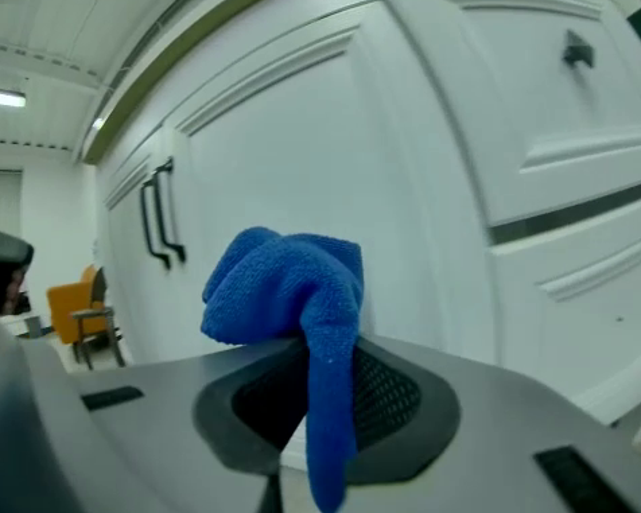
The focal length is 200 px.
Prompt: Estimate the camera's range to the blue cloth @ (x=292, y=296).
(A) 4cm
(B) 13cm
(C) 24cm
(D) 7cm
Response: D

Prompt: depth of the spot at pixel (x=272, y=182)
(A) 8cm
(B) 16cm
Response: B

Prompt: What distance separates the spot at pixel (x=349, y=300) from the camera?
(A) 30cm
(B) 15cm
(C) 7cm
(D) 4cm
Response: C

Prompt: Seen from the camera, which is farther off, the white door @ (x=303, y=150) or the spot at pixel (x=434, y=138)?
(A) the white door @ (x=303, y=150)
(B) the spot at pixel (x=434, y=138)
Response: A

